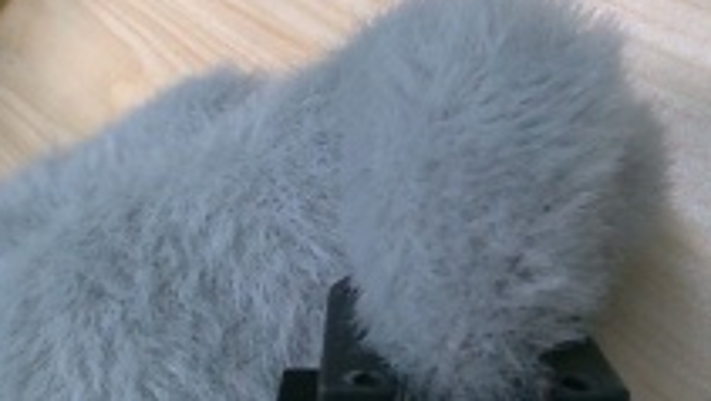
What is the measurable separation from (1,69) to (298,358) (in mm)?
230

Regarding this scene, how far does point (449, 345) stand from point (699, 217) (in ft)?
0.228

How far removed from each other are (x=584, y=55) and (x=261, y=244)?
5.6 cm

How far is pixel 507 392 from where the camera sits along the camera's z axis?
81 millimetres

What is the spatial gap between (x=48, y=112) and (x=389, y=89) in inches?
7.49

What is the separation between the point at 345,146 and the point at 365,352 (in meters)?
0.035

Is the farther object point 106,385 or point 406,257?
point 106,385

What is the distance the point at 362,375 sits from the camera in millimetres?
79

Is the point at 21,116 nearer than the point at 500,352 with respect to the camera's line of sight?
No

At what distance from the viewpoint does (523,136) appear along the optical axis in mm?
88

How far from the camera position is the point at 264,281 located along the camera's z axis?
0.114 meters

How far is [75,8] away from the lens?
0.272m

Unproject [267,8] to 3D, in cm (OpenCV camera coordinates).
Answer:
(-2.5, -5.4, 21.5)

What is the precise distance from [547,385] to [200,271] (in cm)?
6.8

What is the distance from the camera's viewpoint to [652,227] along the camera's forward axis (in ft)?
0.420

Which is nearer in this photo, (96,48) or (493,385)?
(493,385)

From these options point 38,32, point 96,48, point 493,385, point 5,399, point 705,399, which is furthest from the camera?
point 38,32

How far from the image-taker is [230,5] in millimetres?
225

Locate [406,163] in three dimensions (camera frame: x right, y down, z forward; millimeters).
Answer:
(6, -4, 92)

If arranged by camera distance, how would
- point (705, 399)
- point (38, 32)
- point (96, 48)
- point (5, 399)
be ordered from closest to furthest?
1. point (705, 399)
2. point (5, 399)
3. point (96, 48)
4. point (38, 32)

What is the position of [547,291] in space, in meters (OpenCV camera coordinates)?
(0.022, 0.011, 0.084)

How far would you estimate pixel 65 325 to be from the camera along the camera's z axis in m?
0.141

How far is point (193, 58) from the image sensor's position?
223mm
